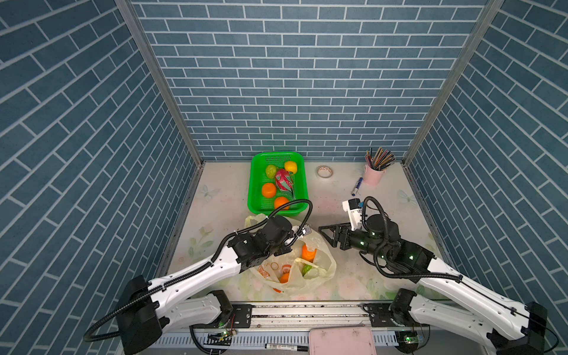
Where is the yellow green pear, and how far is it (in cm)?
(271, 170), 110.9 cm
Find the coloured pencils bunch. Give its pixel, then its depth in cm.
(380, 161), 107.6 cm
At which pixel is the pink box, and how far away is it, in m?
(342, 340), 0.688 m
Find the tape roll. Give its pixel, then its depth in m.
(324, 172), 1.188 m
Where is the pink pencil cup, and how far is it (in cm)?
(371, 177), 110.6 cm
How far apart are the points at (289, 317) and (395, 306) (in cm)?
35.3
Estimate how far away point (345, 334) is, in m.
0.69
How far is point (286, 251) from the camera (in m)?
0.69
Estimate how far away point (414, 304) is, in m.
0.64
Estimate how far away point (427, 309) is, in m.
0.60
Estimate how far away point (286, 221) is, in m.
0.62
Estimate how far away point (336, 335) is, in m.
0.69
